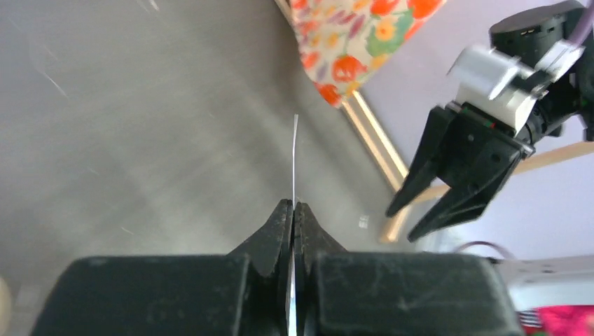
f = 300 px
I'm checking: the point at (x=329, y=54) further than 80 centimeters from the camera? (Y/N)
N

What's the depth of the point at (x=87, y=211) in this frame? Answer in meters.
0.267

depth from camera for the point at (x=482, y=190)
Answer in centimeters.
27.5

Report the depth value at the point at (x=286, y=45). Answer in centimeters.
58.6

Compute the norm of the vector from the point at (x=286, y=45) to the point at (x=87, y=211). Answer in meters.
0.456

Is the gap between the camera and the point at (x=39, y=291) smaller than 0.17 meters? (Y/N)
N

